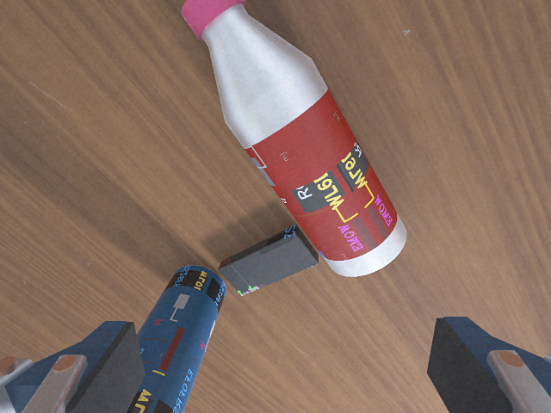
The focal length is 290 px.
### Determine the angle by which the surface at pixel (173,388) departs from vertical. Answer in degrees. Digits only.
0

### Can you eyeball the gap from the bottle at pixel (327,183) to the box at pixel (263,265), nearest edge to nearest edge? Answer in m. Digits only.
0.018

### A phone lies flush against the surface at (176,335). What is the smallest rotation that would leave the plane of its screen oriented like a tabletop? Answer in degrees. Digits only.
90

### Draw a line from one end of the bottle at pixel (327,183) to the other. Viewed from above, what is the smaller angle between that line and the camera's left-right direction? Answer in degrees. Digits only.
56

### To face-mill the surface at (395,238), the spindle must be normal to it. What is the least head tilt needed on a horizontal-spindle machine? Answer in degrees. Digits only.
41

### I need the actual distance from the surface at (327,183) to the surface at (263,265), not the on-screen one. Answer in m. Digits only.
0.116

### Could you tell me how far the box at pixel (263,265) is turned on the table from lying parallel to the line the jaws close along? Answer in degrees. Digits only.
33

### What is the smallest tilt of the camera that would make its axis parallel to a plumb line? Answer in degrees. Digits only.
30

